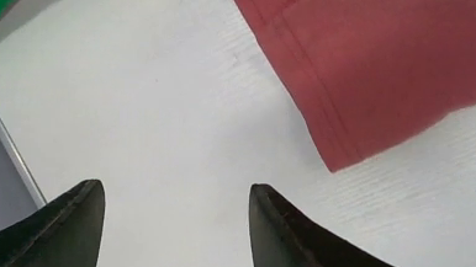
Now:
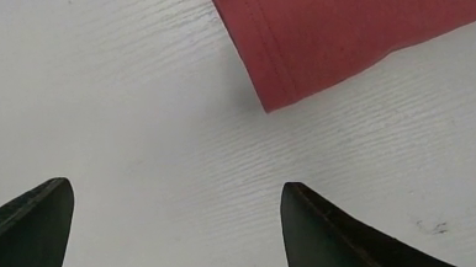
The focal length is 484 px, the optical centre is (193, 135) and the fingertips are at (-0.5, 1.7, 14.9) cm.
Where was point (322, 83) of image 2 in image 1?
[383, 143]
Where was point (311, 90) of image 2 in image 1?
[372, 151]
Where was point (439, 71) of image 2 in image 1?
out of view
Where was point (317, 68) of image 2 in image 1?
[376, 130]
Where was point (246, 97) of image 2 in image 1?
[313, 158]
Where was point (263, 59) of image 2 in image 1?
[323, 124]
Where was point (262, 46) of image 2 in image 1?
[322, 112]
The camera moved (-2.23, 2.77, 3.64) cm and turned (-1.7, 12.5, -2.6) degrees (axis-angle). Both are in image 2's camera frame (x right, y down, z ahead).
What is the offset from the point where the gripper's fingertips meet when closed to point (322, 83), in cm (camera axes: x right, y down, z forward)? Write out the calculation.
In image 1: (383, 143)
Lens distortion: small
Corrected for the turn = (383, 143) rotated by (1.7, -12.5, 2.6) degrees = (269, 134)
Shift in x = 269 - 322 = -53 px
Pixels from centre = 269 - 193 = 76 px
Depth = (focal length * move right - pixels from centre * move ahead) / shift = (484 * (-2.23) - 76 * 3.64) / (-53) = (-1079.32 - 276.64) / (-53) = -1355.96 / (-53) = 25.6 cm
Right of the camera = (x - centre x) * depth / focal length = (322 - 193) * 25.6 / 484 = 6.8 cm
Down from the camera = (y - centre y) * depth / focal length = (83 - 135) * 25.6 / 484 = -2.8 cm
Offset = (right, down, depth) - fingertips = (6.8, -2.8, 25.6) - (-0.5, 1.7, 14.9) = (7.3, -4.5, 10.7) cm
If I closed now, would that point be between the fingertips? no
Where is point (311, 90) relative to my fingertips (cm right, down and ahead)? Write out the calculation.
In image 1: (372, 151)
Lens distortion: small
Corrected for the turn = (372, 151) rotated by (1.7, -12.5, 2.6) degrees = (259, 141)
Shift in x = 259 - 311 = -52 px
Pixels from centre = 259 - 193 = 66 px
Depth = (focal length * move right - pixels from centre * move ahead) / shift = (484 * (-2.23) - 66 * 3.64) / (-52) = (-1079.32 - 240.24) / (-52) = -1319.56 / (-52) = 25.4 cm
Right of the camera = (x - centre x) * depth / focal length = (311 - 193) * 25.4 / 484 = 6.2 cm
Down from the camera = (y - centre y) * depth / focal length = (90 - 135) * 25.4 / 484 = -2.4 cm
Offset = (right, down, depth) - fingertips = (6.2, -2.4, 25.4) - (-0.5, 1.7, 14.9) = (6.7, -4.1, 10.5) cm
If I closed now, would that point be between the fingertips? no
